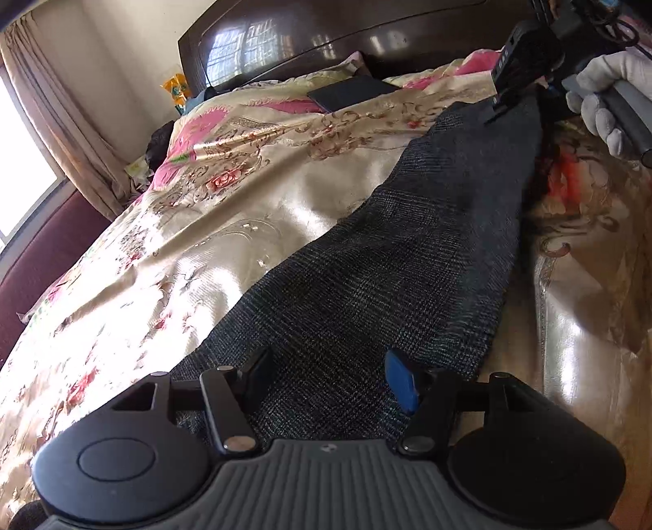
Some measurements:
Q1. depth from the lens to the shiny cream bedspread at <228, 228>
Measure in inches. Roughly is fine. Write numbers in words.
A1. fifteen inches

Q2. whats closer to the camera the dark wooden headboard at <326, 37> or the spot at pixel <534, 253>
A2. the spot at pixel <534, 253>

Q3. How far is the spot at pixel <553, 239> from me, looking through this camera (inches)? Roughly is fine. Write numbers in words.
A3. six inches

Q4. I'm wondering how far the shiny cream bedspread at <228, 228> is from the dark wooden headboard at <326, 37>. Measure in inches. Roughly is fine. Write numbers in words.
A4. thirty inches

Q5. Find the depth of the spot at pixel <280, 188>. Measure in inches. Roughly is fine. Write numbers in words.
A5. sixteen inches

